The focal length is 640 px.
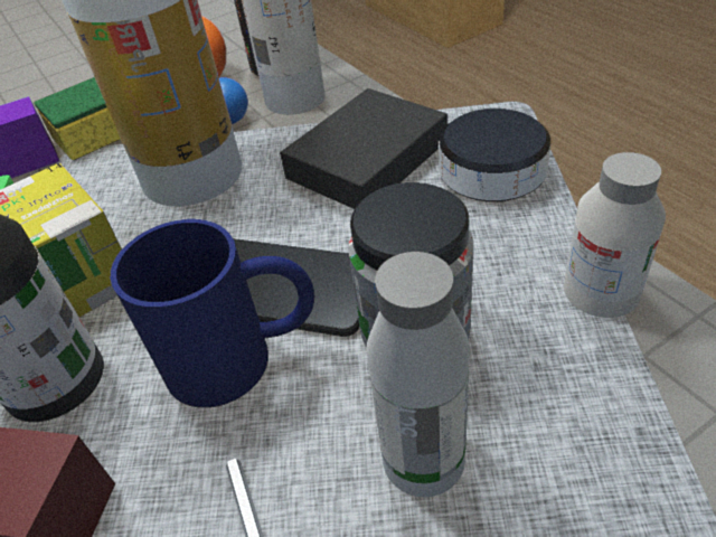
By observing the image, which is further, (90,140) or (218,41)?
(218,41)

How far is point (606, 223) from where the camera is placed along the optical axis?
0.356 meters

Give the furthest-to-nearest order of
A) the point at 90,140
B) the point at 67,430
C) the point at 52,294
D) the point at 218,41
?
the point at 218,41 > the point at 90,140 > the point at 67,430 > the point at 52,294

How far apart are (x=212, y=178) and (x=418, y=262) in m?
0.308

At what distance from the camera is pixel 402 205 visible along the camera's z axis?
348mm

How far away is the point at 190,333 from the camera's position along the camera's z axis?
1.101 feet

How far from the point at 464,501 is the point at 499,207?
0.235 meters

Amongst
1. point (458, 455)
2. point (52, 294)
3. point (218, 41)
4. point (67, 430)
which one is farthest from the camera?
point (218, 41)

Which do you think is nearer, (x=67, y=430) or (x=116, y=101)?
(x=67, y=430)

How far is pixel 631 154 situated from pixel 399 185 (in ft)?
0.428

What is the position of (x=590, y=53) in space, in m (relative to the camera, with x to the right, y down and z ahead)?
(0.804, -0.746, 2.218)

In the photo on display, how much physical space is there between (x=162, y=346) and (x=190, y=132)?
7.98 inches

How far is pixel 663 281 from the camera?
420 millimetres

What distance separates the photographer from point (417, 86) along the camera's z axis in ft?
7.126

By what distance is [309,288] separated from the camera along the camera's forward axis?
14.47 inches

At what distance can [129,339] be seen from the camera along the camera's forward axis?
1.403ft

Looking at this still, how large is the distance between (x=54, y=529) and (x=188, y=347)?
0.105m

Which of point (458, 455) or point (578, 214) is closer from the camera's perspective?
point (458, 455)

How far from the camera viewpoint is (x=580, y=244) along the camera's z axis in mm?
379

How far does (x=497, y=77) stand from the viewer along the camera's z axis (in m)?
2.162

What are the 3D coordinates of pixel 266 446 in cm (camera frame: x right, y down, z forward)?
(-5.1, 10.0, 36.0)

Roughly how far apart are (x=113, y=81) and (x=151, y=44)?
0.042 m

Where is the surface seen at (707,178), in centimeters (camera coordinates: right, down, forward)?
(92.4, -23.8, 169.1)
